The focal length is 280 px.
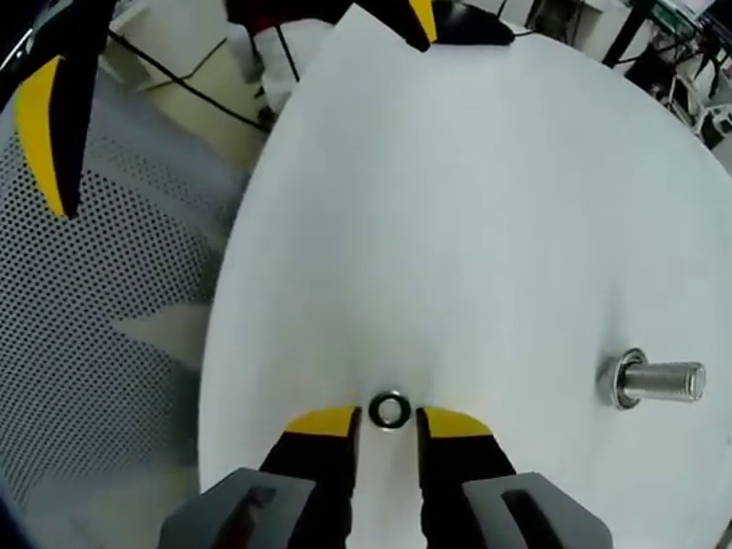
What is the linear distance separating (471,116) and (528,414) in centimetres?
18.0

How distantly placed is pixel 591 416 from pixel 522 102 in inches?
8.52

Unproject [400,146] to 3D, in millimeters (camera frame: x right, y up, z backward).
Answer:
(19, 74, -152)

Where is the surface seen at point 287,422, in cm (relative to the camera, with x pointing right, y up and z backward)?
(-3.8, -7.0, -11.9)

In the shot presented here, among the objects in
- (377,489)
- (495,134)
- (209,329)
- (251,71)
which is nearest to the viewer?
(377,489)

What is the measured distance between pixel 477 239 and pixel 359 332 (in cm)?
7.4

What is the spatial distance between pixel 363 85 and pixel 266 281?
5.81 inches

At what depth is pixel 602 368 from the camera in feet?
0.373

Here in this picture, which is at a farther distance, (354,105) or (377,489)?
(354,105)

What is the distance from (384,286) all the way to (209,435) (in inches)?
4.83

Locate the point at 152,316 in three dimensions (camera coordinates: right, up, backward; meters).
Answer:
(-0.114, -0.021, -0.119)

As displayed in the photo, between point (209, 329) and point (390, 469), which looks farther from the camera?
point (209, 329)

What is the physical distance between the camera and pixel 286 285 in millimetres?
135

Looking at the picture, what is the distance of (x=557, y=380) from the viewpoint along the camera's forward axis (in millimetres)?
115

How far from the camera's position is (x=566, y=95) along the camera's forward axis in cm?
16.5

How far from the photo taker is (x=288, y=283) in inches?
5.33

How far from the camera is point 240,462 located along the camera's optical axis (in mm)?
114

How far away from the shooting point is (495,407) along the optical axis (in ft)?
0.377

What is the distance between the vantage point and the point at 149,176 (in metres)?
0.108

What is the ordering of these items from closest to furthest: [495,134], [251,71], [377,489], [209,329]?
[377,489] → [209,329] → [495,134] → [251,71]

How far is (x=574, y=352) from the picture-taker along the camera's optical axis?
118mm

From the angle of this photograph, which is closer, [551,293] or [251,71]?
[551,293]

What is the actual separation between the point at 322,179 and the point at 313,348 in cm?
8.9
